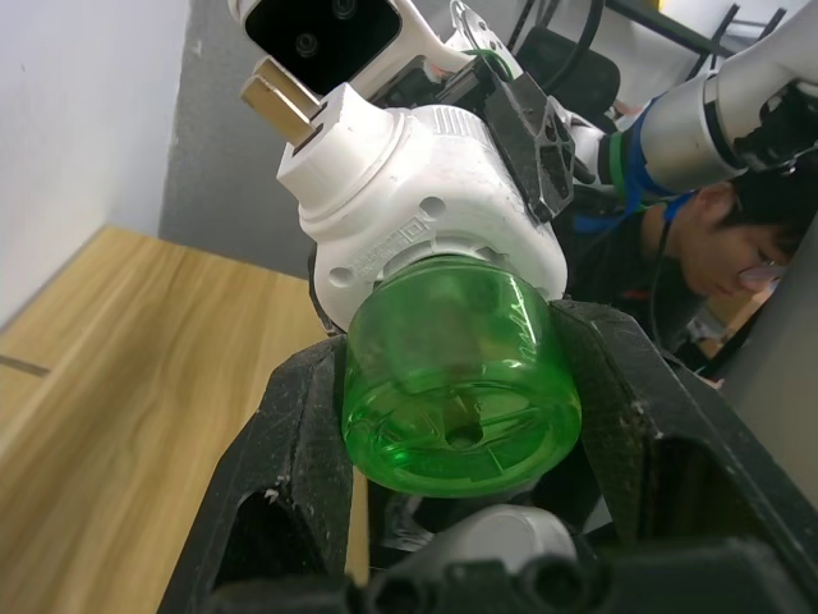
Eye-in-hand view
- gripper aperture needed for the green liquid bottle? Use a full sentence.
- The estimated width of the green liquid bottle is 1.5 inches.
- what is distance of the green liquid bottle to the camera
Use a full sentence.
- The green liquid bottle lies at roughly 3.2 inches from the camera.
